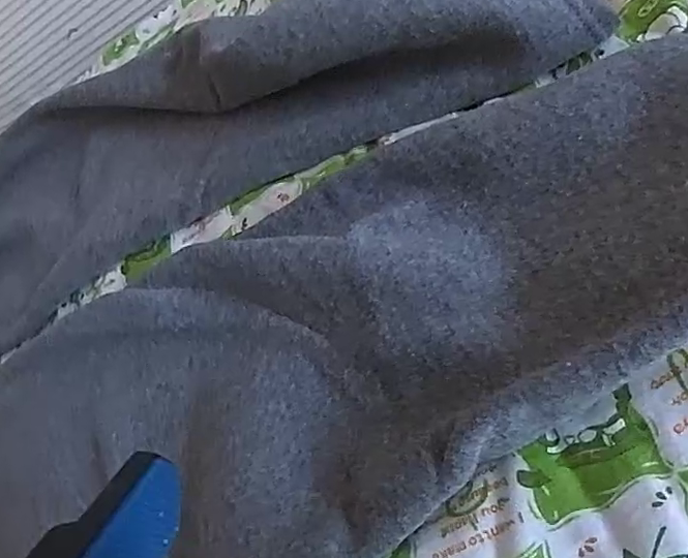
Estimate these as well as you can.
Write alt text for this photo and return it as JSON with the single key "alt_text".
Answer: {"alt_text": "Gray fabric garment with two long sections laid over a green-and-white printed cloth, with a blue and black gripper tip at the lower left."}
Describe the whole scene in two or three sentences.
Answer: A gray garment, which looks like a pair of pants, is spread across a white cloth printed with green cartoon-like figures and small lettering. The fabric has soft folds and some lighter, paler patches. A blue and black tip pokes in at the lower left, and a pale ribbed surface shows in the upper left corner.
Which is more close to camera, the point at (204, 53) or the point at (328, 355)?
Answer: point at (328, 355)
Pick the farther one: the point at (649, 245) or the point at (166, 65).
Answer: point at (166, 65)
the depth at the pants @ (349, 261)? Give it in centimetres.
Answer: 22.2
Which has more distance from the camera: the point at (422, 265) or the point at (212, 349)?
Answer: point at (212, 349)
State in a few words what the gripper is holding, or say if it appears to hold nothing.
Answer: Nothing that can be seen.
